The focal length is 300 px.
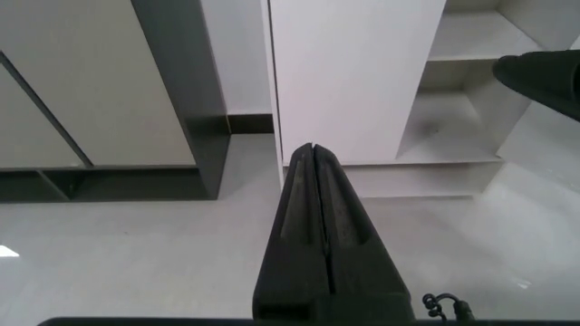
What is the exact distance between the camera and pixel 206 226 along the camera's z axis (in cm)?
66.9

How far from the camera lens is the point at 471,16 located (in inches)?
22.80

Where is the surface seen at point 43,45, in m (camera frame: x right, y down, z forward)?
(-0.360, -0.179, 0.428)

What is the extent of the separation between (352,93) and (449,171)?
36.9 cm

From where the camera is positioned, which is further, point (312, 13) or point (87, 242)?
point (87, 242)

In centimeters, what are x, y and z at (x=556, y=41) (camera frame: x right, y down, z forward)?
(42.1, -20.0, 46.2)

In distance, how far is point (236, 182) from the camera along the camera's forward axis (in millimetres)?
753

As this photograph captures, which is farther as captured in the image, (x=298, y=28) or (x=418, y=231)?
(x=418, y=231)

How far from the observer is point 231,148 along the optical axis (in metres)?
0.839

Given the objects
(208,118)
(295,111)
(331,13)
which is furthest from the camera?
(208,118)

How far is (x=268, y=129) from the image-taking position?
87.3 centimetres

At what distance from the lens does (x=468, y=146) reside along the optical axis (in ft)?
2.007

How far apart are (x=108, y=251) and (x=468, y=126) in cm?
83.6

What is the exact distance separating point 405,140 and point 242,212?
0.398 metres

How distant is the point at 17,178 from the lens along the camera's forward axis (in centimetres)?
74.6

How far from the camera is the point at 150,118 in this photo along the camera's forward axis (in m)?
0.524

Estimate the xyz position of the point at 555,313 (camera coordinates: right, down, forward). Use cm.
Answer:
(48.1, 26.4, 53.1)

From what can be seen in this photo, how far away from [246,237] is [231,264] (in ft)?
0.218

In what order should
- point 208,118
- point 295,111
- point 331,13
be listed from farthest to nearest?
point 208,118
point 295,111
point 331,13

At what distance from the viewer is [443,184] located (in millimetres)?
681

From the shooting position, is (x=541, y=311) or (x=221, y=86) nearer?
(x=541, y=311)

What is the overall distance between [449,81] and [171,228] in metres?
0.752

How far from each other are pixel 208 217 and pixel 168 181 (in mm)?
146
